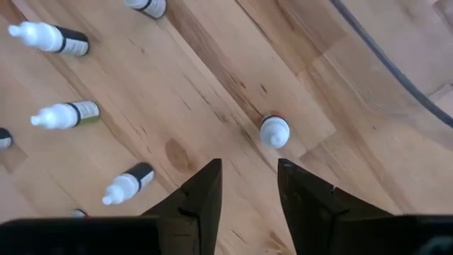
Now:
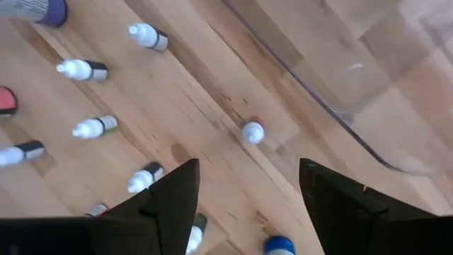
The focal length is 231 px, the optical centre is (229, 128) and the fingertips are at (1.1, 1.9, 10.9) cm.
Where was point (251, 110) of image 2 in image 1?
[271, 101]
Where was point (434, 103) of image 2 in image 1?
out of view
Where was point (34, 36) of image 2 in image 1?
out of view
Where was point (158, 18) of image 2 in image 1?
out of view
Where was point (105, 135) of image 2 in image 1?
[82, 126]
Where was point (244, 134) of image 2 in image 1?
[263, 134]
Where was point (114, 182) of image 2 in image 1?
[94, 185]
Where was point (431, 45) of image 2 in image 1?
out of view
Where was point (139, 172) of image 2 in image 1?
[122, 177]
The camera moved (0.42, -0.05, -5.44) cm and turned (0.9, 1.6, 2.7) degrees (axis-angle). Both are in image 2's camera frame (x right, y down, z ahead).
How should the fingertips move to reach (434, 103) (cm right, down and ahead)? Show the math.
In image 1: out of view, so can't triangulate
Estimated depth ≈ 20.2 cm
Right of the camera ≈ 18.1 cm
Down from the camera ≈ -2.2 cm
From the fingertips = (right, down, depth) − fingertips = (18.1, -2.2, 20.2) − (1.1, 1.9, 10.9) = (17.0, -4.1, 9.3) cm
Would closing now pinch that exact spot? no
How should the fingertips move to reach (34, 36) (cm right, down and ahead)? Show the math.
In image 1: out of view, so can't triangulate
Estimated depth ≈ 23.3 cm
Right of the camera ≈ -20.0 cm
Down from the camera ≈ -9.4 cm
From the fingertips = (right, down, depth) − fingertips = (-20.0, -9.4, 23.3) − (1.1, 1.9, 10.9) = (-21.1, -11.3, 12.4) cm
Would closing now pinch that exact spot? no
